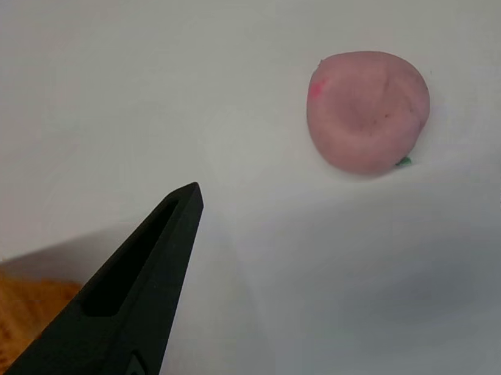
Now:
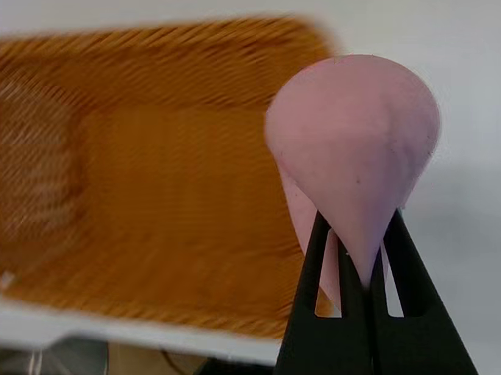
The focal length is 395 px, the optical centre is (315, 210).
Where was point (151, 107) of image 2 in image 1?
out of view
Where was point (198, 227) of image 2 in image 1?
out of view
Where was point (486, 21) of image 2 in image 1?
[222, 139]
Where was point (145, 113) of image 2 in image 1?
out of view
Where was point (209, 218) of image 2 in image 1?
out of view
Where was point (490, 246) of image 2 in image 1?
[319, 370]
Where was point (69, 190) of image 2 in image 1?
out of view
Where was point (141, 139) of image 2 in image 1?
out of view
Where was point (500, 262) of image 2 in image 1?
out of view
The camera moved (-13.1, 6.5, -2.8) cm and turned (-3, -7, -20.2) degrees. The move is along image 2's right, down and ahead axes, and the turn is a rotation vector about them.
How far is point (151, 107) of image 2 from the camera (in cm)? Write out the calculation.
Match in image 1: out of view, so can't triangulate
Estimated depth ≈ 35.2 cm
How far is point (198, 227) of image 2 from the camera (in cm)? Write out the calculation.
Match in image 1: out of view, so can't triangulate
Estimated depth ≈ 35.0 cm
